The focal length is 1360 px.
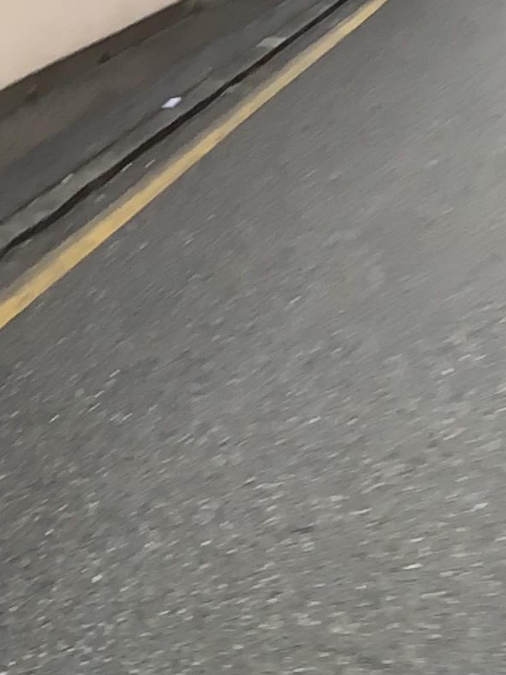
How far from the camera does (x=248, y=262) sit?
4.49m

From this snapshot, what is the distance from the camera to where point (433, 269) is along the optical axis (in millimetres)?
4376

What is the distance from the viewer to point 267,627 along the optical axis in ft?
8.77

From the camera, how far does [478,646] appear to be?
2.59m

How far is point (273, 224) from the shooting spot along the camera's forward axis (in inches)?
190

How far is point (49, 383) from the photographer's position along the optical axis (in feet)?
12.2

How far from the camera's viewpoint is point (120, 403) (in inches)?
142

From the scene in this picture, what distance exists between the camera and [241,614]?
8.90 feet

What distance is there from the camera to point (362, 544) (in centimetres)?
293
